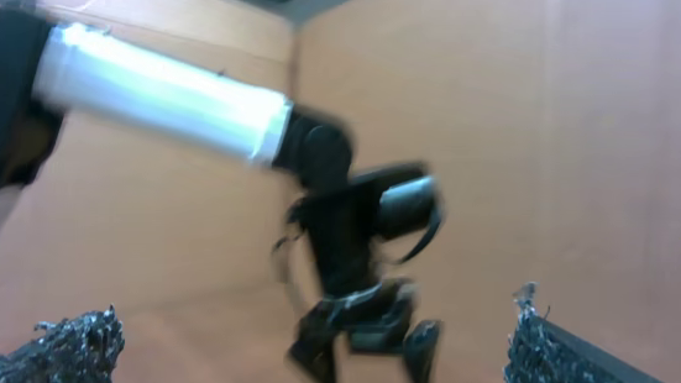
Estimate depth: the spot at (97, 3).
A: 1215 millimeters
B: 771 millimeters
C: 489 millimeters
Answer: B
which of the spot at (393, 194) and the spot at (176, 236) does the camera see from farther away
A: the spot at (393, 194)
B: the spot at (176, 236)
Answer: B
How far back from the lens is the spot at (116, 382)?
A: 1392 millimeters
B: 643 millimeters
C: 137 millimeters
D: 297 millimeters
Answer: B
